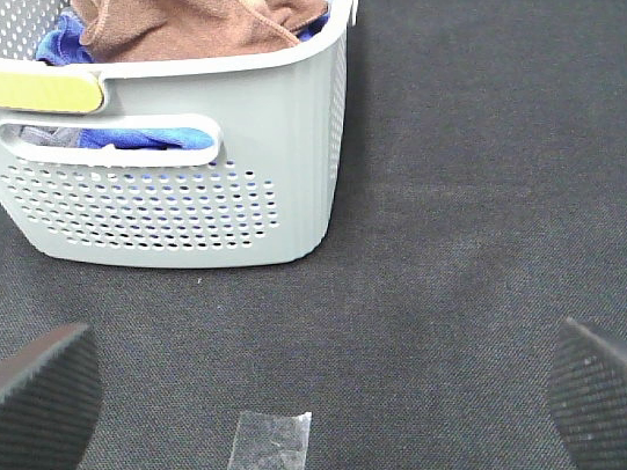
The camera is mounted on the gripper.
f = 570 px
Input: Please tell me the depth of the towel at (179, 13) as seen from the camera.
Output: 45.6 centimeters
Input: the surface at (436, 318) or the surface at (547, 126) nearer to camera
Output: the surface at (436, 318)
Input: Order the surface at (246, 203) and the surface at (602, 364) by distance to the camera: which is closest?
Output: the surface at (602, 364)
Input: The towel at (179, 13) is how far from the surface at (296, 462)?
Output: 34.5 centimeters
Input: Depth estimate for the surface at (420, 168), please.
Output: 48.8 centimeters
